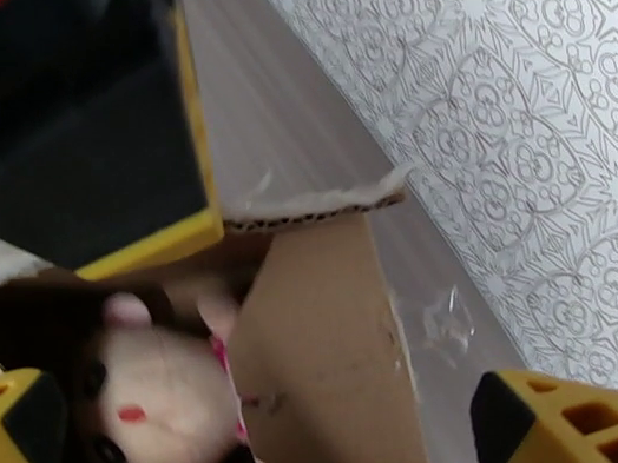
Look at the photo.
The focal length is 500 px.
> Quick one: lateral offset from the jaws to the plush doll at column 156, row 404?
Left by 2.5 in
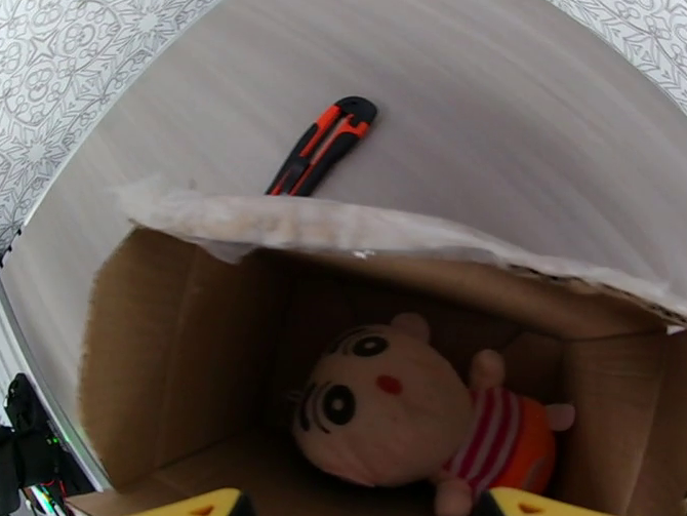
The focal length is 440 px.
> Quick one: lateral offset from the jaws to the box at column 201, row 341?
Left by 3.6 in
